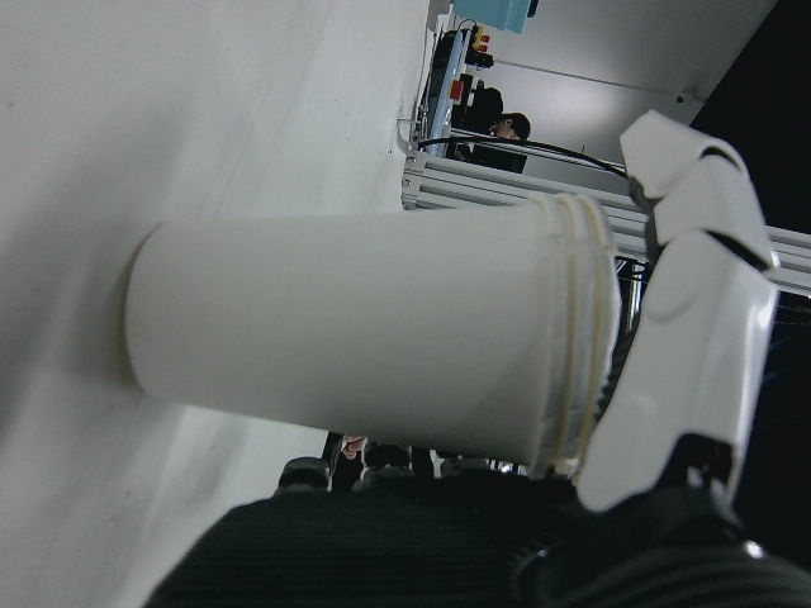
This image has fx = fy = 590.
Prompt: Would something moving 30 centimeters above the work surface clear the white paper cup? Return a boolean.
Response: True

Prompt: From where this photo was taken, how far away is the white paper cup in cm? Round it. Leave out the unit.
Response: 13

